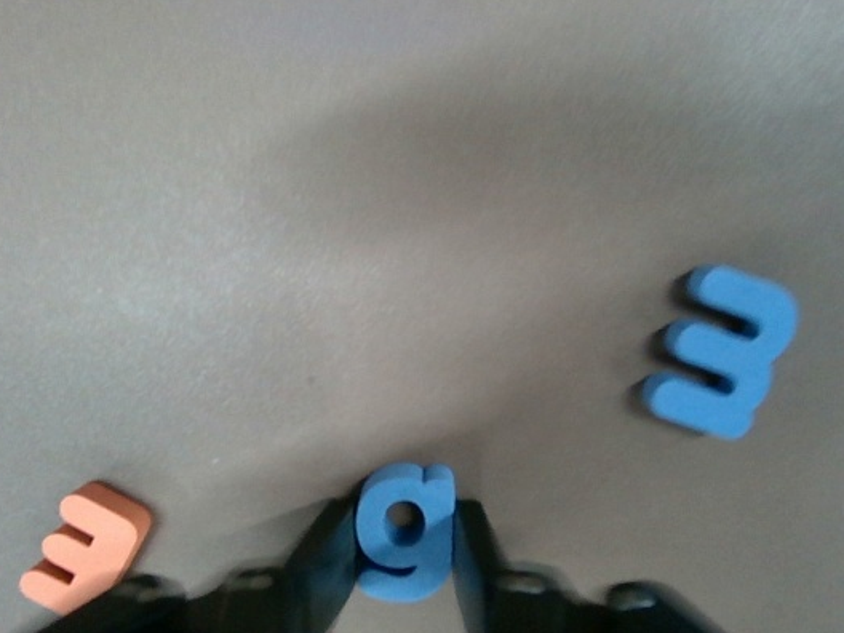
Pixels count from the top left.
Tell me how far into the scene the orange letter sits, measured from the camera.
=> Approx. 0.152 meters.
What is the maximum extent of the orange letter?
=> Approx. 0.035 meters.
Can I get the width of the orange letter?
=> Approx. 0.021 meters.
